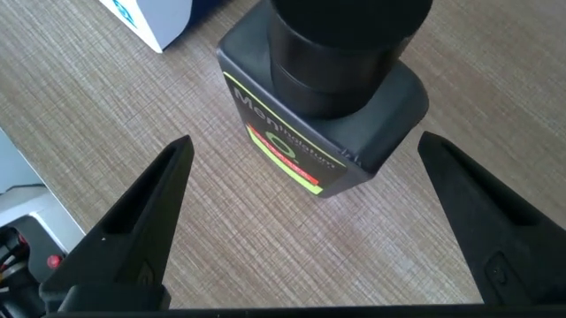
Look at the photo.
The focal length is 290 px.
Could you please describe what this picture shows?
A dark bottle-like container with a wide round black cap and a label with yellow, red and green details sits on a wood-grain surface between two black gripper fingers, with a partly visible blue and white item at the top and some equipment at the lower left.

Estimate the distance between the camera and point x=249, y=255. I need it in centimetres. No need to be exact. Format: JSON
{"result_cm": 17}

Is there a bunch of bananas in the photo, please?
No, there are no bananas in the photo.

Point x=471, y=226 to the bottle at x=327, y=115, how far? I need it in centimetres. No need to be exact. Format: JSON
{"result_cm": 6}

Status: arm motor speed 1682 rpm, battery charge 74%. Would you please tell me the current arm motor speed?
1682 rpm

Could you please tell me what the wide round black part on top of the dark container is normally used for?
It is normally used as a cap to keep the container closed.

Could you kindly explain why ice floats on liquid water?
Ice floats because it is less dense than liquid water.

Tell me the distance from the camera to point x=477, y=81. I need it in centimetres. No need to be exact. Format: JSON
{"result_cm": 20}

